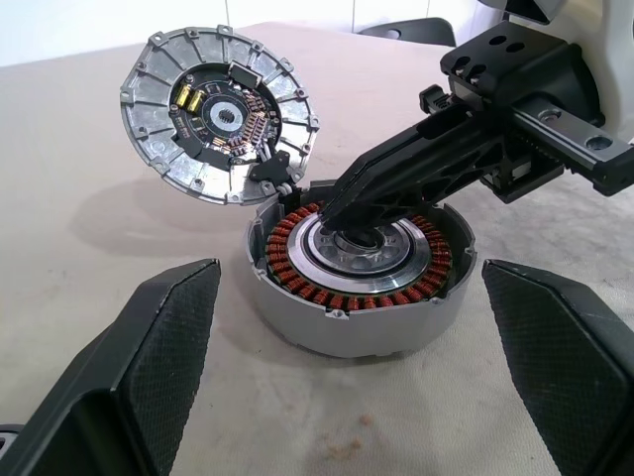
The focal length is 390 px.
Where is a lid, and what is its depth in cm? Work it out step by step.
Position in the image: (216, 111)
Opposite edges: (134, 67), (306, 165)
Span in pixels = √((306 - 134)² + (165 - 67)²) = 198 px
True span ≈ 8.9 cm
Distance = focal length × true span / span in pixels = 390 × 8.9 / 198 = 17.5 cm
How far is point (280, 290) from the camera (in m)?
0.14
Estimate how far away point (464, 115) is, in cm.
14.8
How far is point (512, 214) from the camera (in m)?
0.23
